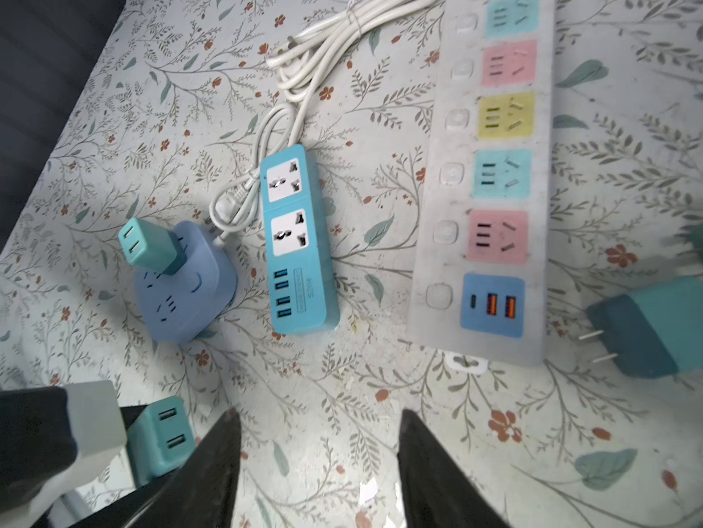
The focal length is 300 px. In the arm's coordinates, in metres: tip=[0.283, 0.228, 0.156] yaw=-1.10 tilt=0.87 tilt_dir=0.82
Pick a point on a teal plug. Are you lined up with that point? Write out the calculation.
Teal plug: pixel (152, 248)
Going straight down, the gripper lands at: (390, 390)
Offset right in the picture ≈ -0.187 m
Offset up in the picture ≈ 0.110 m
Picture right, in the arm's axes = (cos(yaw), sin(yaw)) = (cos(-1.10), sin(-1.10)) = (0.454, -0.891)
Picture up, in the arm's axes = (-sin(yaw), cos(yaw)) = (0.891, 0.454)
Move = offset right * picture right + offset up * picture up = -0.187 * (0.454, -0.891) + 0.110 * (0.891, 0.454) = (0.013, 0.217) m
New position = tip + move = (0.283, 0.228) + (0.013, 0.217) = (0.296, 0.445) m
Length of the move = sqrt(0.013^2 + 0.217^2) = 0.217 m
Lined up (within 0.02 m)? 0.217 >= 0.02, so no
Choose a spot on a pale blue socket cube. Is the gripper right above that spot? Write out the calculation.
Pale blue socket cube: pixel (503, 167)
Going straight down, the gripper lands at: (390, 390)
Offset right in the picture ≈ 0.094 m
Offset up in the picture ≈ 0.135 m
Picture right, in the arm's axes = (cos(yaw), sin(yaw)) = (cos(-1.10), sin(-1.10)) = (0.454, -0.891)
Picture up, in the arm's axes = (-sin(yaw), cos(yaw)) = (0.891, 0.454)
Move = offset right * picture right + offset up * picture up = 0.094 * (0.454, -0.891) + 0.135 * (0.891, 0.454) = (0.163, -0.022) m
New position = tip + move = (0.283, 0.228) + (0.163, -0.022) = (0.446, 0.206) m
Length of the move = sqrt(0.163^2 + (-0.022)^2) = 0.164 m
Lined up (within 0.02 m)? 0.164 >= 0.02, so no
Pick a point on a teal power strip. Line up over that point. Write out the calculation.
Teal power strip: pixel (301, 279)
Going straight down, the gripper lands at: (390, 390)
Offset right in the picture ≈ -0.060 m
Offset up in the picture ≈ 0.079 m
Picture right, in the arm's axes = (cos(yaw), sin(yaw)) = (cos(-1.10), sin(-1.10)) = (0.454, -0.891)
Picture up, in the arm's axes = (-sin(yaw), cos(yaw)) = (0.891, 0.454)
Move = offset right * picture right + offset up * picture up = -0.060 * (0.454, -0.891) + 0.079 * (0.891, 0.454) = (0.043, 0.089) m
New position = tip + move = (0.283, 0.228) + (0.043, 0.089) = (0.326, 0.317) m
Length of the move = sqrt(0.043^2 + 0.089^2) = 0.099 m
Already lined up (within 0.02 m)? 0.099 >= 0.02, so no
